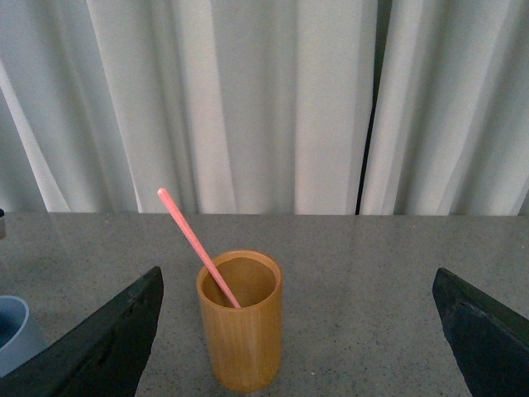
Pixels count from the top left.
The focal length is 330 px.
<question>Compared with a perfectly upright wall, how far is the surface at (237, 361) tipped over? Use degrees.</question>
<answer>3 degrees</answer>
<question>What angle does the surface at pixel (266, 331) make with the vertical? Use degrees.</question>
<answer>0 degrees</answer>
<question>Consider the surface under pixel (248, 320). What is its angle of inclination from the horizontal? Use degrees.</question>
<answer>89 degrees</answer>
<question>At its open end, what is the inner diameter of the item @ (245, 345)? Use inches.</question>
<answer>3 in</answer>
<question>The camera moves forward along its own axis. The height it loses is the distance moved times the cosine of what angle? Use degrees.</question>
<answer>61 degrees</answer>
